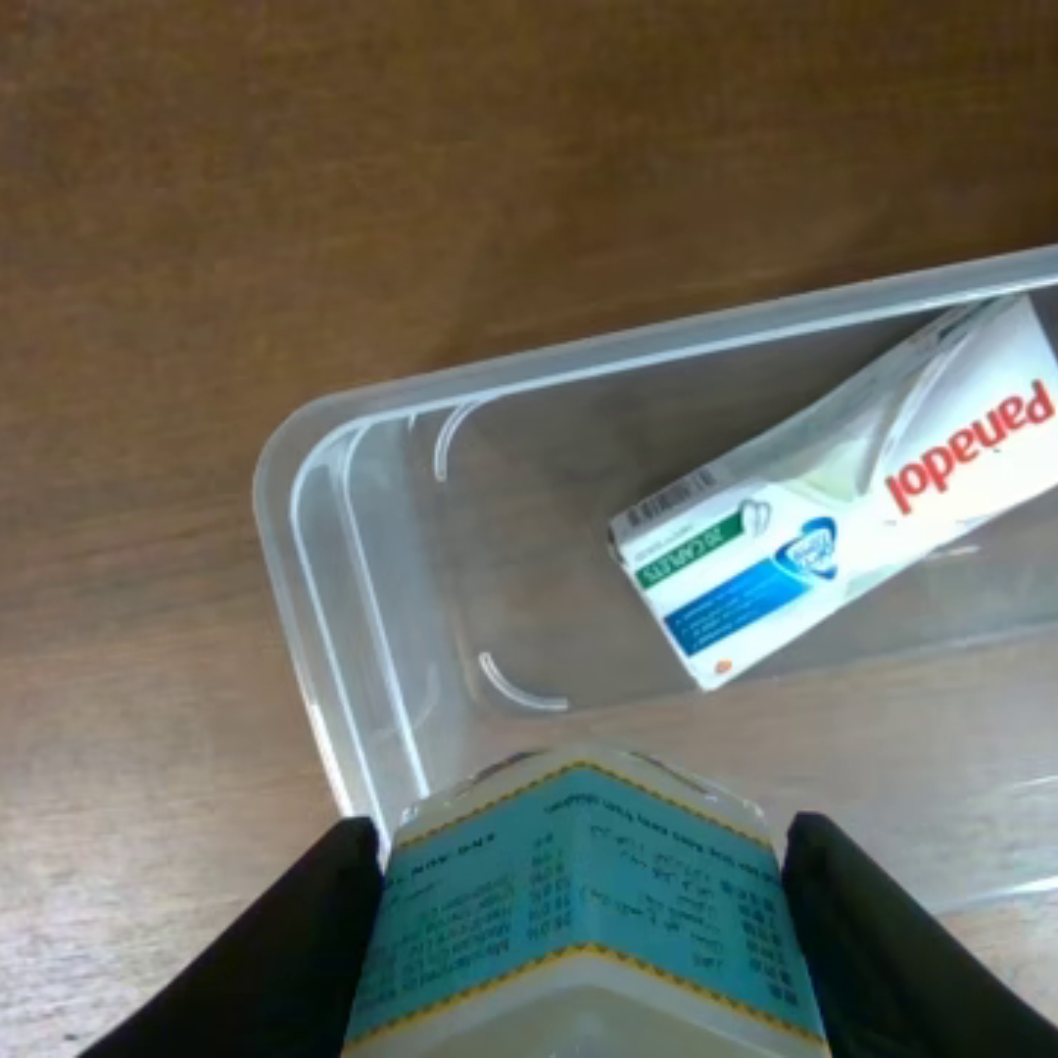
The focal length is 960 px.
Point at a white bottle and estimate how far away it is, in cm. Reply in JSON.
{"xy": [580, 938], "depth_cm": 6.9}
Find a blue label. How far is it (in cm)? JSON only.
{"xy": [580, 871], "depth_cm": 7.5}
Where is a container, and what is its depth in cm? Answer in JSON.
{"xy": [1056, 777], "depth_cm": 31.3}
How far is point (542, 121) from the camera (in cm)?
25.0
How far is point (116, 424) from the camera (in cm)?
26.8
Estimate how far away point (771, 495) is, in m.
0.24
